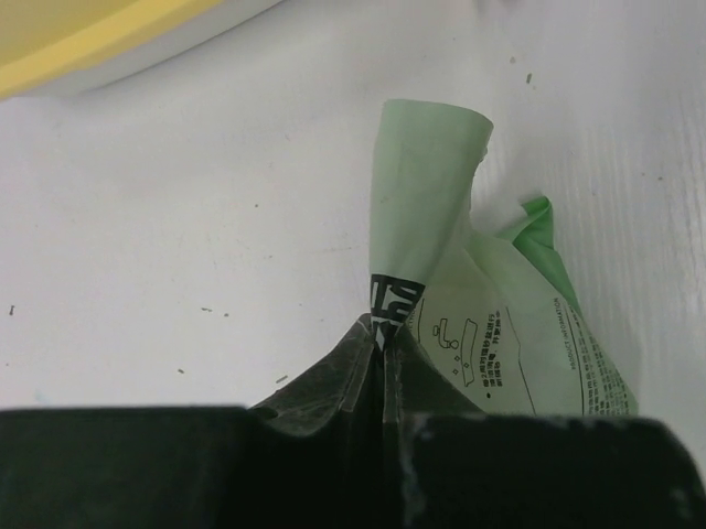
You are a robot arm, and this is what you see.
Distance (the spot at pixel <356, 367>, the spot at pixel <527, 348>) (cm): 10.9
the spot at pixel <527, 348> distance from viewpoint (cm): 18.3
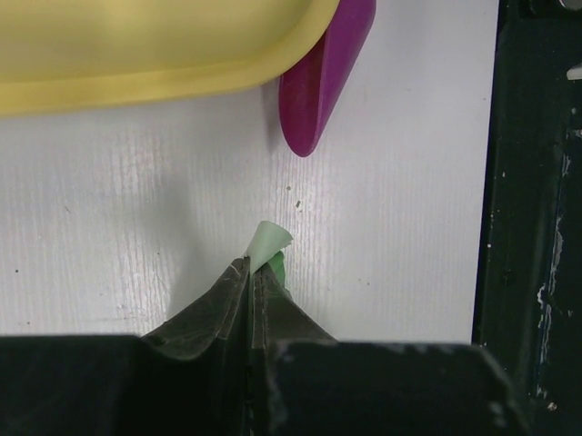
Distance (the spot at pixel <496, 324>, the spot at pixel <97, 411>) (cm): 36.9
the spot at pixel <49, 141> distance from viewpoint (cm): 23.2
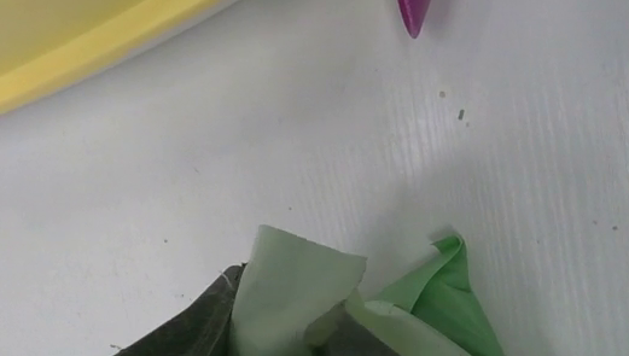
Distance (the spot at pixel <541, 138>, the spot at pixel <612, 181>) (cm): 3.5
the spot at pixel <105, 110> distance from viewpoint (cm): 32.8
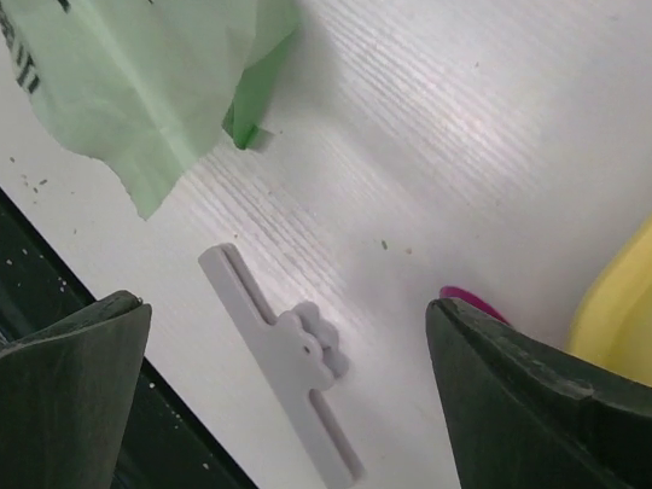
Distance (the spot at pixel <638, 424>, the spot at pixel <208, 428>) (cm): 27.9
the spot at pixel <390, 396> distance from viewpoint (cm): 28.1
